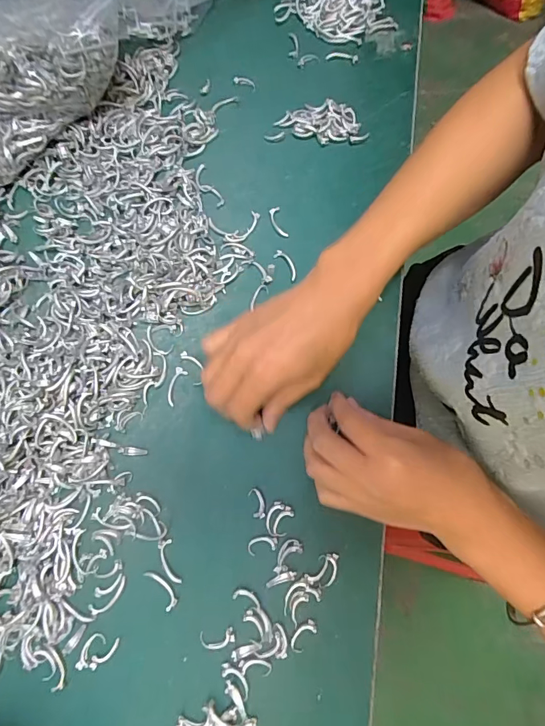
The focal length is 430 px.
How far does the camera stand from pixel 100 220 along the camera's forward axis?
377mm

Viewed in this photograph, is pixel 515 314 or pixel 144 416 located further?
pixel 144 416

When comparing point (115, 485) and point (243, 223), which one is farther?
point (243, 223)

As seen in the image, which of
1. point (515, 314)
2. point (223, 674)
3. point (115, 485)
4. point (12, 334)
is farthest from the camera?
point (12, 334)

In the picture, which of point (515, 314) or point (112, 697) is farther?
point (112, 697)

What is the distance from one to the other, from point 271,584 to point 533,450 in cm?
18.3

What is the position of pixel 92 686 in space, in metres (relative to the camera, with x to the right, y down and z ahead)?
(-0.116, 0.208, 0.275)

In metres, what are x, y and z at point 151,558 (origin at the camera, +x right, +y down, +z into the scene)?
(-0.084, 0.135, 0.297)

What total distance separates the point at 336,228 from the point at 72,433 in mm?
268

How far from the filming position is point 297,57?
427mm

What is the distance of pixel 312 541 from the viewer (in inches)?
11.67

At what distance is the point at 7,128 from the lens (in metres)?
0.366

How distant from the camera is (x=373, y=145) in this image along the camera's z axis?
39.3 cm

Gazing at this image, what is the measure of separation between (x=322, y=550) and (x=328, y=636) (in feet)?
0.167

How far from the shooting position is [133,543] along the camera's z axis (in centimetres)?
30.0

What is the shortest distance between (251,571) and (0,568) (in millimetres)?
170

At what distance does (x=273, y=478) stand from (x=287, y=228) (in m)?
0.209

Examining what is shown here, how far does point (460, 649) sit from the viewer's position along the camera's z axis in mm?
898

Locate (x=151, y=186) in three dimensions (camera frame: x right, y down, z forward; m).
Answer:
(-0.108, -0.158, 0.384)

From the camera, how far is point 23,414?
31.4 centimetres

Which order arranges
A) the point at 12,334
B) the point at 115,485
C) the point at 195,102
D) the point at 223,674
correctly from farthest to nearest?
the point at 195,102 → the point at 12,334 → the point at 115,485 → the point at 223,674

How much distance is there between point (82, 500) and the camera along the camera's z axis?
1.013 feet

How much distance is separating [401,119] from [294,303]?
0.248 metres
